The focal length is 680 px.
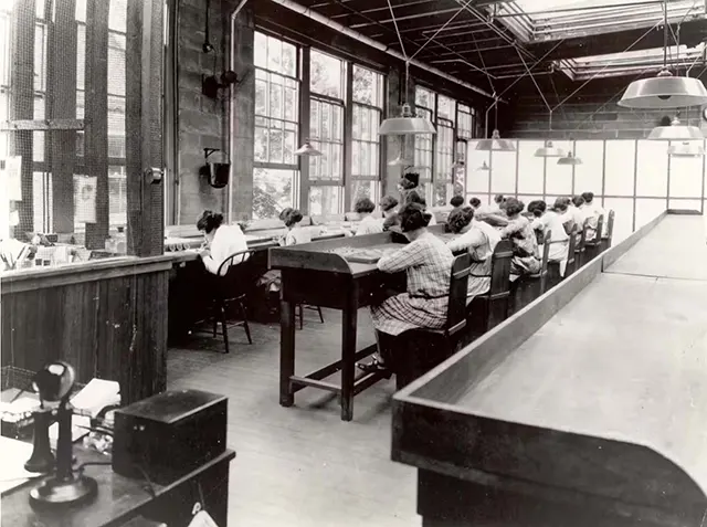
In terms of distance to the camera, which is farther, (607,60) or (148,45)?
(607,60)

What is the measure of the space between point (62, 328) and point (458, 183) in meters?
10.9

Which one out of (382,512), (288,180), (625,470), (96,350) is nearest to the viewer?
(625,470)

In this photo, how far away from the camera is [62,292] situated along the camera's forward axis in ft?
9.75

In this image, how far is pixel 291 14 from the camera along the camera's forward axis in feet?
25.4

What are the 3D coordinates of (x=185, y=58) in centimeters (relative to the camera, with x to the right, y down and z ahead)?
(-156, -190, 626)

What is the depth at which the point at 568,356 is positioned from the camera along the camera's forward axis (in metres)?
1.92

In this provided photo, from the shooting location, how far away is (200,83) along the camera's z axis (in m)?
6.46

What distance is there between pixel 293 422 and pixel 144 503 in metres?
2.18

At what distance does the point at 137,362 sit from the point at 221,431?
1936mm

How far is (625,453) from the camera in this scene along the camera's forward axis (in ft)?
3.25

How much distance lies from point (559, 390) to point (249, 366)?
3183mm

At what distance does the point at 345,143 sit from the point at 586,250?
11.3 feet

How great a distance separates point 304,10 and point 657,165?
774 cm

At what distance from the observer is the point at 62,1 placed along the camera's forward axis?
3658 millimetres

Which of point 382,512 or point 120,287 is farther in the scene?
point 120,287

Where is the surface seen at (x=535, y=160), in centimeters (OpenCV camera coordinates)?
(352, -199, 1312)

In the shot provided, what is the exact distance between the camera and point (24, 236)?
407 cm

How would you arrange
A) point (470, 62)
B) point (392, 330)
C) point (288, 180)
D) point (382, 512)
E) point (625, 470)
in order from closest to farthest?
point (625, 470) → point (382, 512) → point (392, 330) → point (288, 180) → point (470, 62)

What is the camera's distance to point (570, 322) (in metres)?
2.42

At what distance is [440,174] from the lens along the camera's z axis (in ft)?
40.8

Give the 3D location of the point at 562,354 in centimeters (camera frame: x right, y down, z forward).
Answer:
(60, 26, 194)
